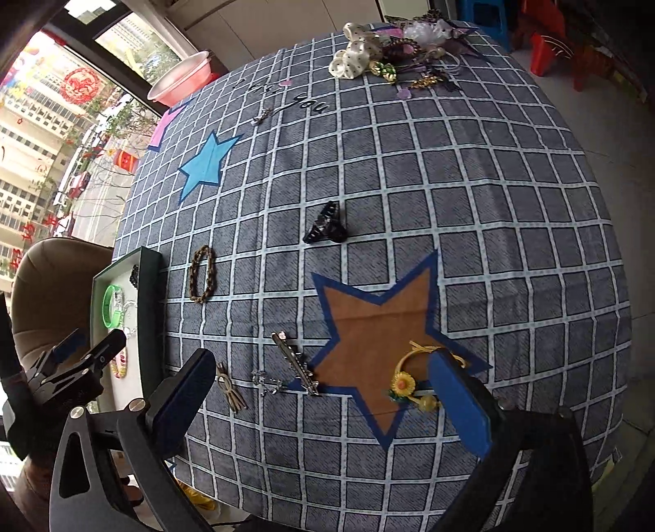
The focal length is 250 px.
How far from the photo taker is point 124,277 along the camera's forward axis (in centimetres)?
33.6

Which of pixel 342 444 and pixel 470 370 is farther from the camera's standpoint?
pixel 342 444

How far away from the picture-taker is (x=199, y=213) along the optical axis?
0.962 ft

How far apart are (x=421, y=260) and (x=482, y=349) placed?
0.09 meters

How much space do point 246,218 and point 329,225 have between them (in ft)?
0.35

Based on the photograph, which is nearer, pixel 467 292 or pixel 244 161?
pixel 467 292

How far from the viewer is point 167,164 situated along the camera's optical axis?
368 millimetres

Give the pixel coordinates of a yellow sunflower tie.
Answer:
[409, 380]

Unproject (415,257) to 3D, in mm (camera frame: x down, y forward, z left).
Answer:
(-17, 193, -76)

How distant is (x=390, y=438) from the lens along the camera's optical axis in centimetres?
16.8

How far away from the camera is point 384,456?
0.543 ft

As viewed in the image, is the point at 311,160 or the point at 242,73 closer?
the point at 311,160

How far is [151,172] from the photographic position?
1.274 ft

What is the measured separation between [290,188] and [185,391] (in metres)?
0.22

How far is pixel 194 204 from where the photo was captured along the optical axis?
302mm

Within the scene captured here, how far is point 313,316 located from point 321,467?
14.1 cm

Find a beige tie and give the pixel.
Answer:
(231,388)

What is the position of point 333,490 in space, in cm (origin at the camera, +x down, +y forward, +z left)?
(19.4, 17.0, -1.1)

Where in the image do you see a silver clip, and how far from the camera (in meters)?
[295,364], 0.204 meters

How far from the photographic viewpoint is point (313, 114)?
0.27 metres
